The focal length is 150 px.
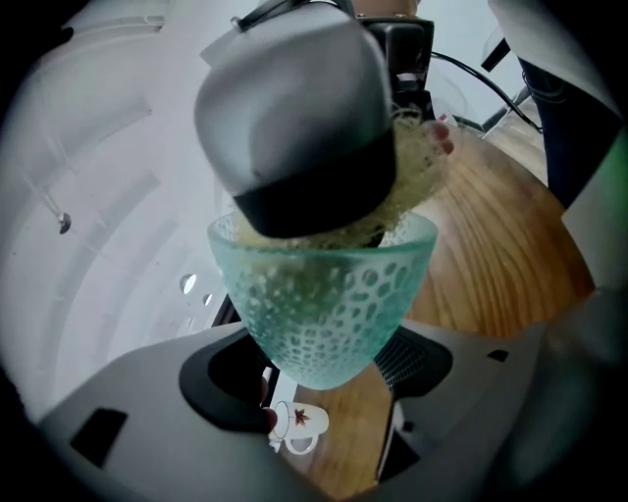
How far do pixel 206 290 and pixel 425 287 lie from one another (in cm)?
582.4

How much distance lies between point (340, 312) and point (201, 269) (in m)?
5.33

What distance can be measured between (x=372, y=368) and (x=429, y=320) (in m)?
0.13

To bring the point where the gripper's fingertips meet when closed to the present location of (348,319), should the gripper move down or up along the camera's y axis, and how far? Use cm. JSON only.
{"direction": "up", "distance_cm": 3.3}

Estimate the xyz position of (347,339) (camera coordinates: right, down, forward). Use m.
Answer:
(0.011, 0.031, 0.044)

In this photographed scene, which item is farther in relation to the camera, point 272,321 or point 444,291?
point 444,291

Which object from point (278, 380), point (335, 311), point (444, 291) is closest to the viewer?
point (335, 311)

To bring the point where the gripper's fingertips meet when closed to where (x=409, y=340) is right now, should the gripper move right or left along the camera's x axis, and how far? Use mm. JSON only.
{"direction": "right", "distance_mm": 31}

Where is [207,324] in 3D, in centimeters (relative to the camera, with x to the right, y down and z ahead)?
(-394.5, 281.3, 439.4)

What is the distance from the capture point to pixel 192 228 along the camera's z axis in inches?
121.75

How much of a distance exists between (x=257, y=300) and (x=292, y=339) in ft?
0.06

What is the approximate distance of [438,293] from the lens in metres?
0.18

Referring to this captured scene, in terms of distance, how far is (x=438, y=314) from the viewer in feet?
0.54

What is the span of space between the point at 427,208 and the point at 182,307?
19.886 ft

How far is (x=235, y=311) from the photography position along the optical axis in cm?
41.5

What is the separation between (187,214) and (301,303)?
13.000 feet

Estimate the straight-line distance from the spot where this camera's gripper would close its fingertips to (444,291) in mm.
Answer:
197

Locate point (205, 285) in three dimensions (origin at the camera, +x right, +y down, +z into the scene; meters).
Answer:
(-3.654, 1.278, 4.223)

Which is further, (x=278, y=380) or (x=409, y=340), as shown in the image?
(x=278, y=380)

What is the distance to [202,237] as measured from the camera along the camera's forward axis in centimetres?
327.1

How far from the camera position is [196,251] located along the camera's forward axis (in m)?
3.64

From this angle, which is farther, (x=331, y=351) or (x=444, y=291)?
(x=444, y=291)

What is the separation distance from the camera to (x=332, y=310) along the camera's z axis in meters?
0.04

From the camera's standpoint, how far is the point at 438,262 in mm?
207

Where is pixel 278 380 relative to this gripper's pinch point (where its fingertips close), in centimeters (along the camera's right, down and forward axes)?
(-13.0, 39.0, 27.7)

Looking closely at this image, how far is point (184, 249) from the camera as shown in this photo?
344.2 cm

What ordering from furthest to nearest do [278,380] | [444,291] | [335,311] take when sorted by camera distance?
[278,380]
[444,291]
[335,311]
